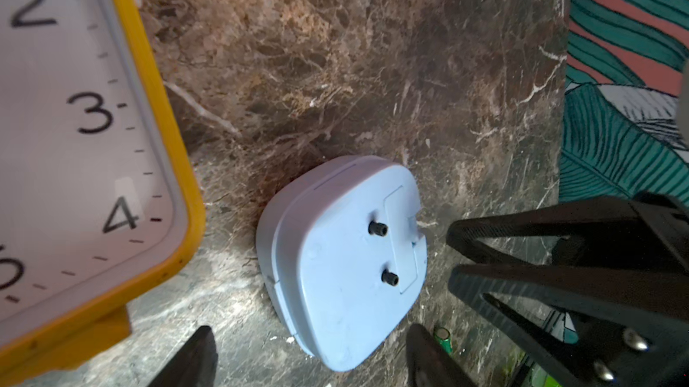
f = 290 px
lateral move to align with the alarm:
Left 6.9 cm.
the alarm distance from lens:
7.9 cm.
